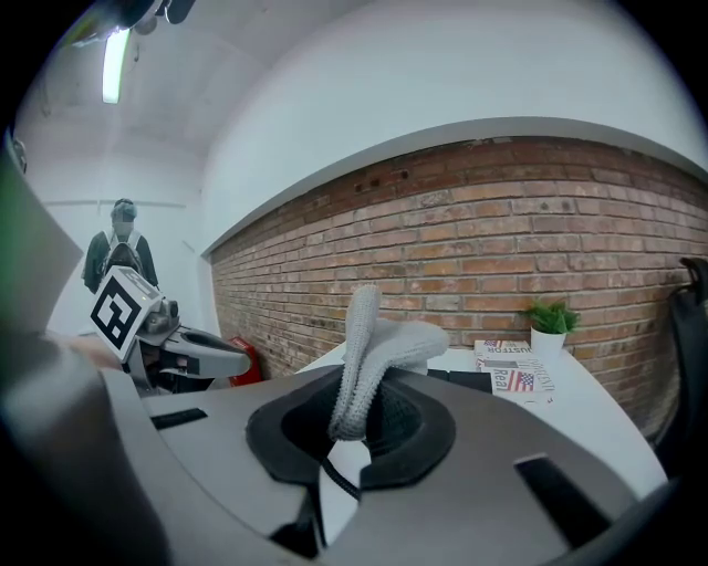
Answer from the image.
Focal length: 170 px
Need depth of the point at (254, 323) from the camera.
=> Depth: 122.0 cm.
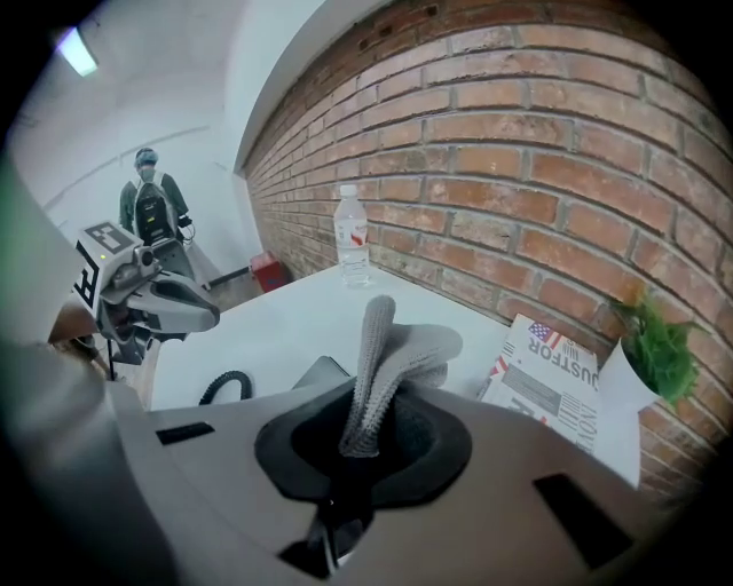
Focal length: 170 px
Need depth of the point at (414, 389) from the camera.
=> Depth: 7.9 cm.
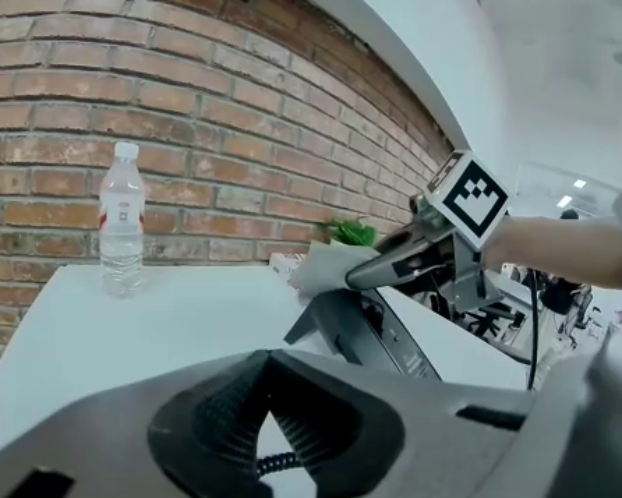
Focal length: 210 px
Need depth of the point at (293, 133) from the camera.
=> Depth: 47.3 cm.
